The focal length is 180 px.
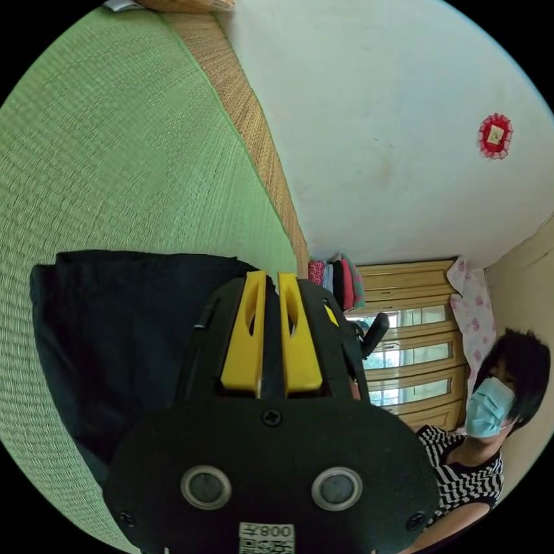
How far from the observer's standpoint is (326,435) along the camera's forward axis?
40 millimetres

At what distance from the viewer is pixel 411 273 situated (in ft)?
4.73

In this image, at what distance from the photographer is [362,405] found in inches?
1.87

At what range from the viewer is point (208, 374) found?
62mm

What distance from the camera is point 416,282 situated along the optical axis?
138.9cm

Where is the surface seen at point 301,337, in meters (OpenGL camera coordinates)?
(0.011, -0.027, -0.079)

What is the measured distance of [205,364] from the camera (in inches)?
2.58

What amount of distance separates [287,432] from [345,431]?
0.059ft

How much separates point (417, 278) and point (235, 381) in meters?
1.88

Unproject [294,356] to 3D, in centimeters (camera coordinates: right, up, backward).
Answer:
(0.7, -3.3, -7.2)

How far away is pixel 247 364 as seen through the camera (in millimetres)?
68

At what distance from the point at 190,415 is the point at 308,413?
38 millimetres

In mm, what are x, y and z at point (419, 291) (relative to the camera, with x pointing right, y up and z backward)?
(1287, -127, -1349)

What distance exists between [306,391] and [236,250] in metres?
0.46

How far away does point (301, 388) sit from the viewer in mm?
61

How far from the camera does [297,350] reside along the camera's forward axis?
0.243 ft

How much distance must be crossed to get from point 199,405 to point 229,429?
0.01m
